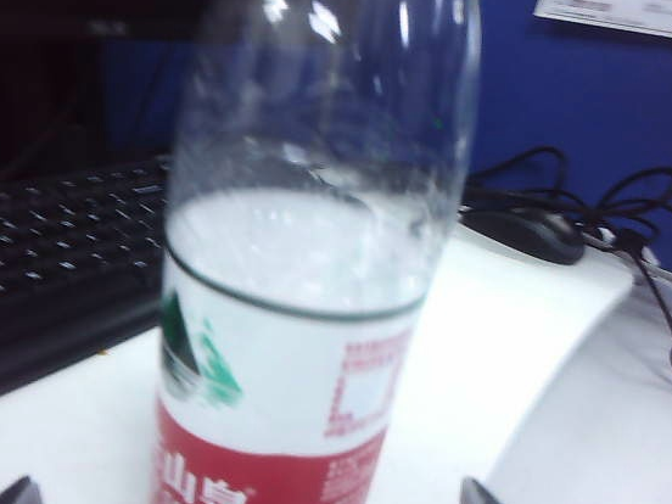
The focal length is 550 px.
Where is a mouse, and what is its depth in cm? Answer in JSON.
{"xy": [543, 234], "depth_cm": 46.9}
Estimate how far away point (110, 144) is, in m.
0.442
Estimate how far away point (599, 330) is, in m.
0.469
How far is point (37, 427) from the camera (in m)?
0.235
